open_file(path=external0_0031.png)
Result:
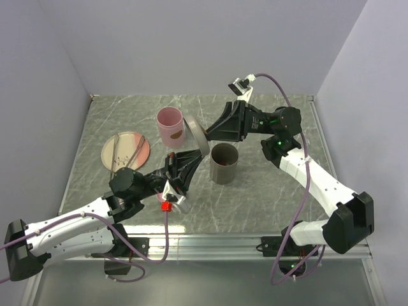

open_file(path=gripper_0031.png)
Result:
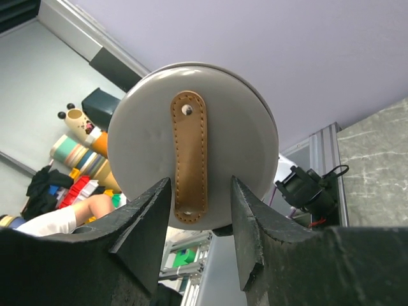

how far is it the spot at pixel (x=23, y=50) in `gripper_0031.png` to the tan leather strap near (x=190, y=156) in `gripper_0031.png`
The spot at pixel (x=23, y=50) in `gripper_0031.png` and the tan leather strap near (x=190, y=156) in `gripper_0031.png` sit about 131.1 in from each other.

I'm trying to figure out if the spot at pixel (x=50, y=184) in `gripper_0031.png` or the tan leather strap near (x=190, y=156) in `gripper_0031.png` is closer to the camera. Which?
Between the spot at pixel (x=50, y=184) in `gripper_0031.png` and the tan leather strap near (x=190, y=156) in `gripper_0031.png`, the one closer to the camera is the tan leather strap near (x=190, y=156) in `gripper_0031.png`.

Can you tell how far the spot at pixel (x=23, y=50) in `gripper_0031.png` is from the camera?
The estimated depth of the spot at pixel (x=23, y=50) in `gripper_0031.png` from the camera is 103.1 in.

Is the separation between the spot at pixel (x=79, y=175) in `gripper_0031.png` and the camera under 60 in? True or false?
false

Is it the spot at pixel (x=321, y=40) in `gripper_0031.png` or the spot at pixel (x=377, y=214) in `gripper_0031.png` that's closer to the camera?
Of the spot at pixel (x=321, y=40) in `gripper_0031.png` and the spot at pixel (x=377, y=214) in `gripper_0031.png`, the one in front from the camera's view is the spot at pixel (x=377, y=214) in `gripper_0031.png`.

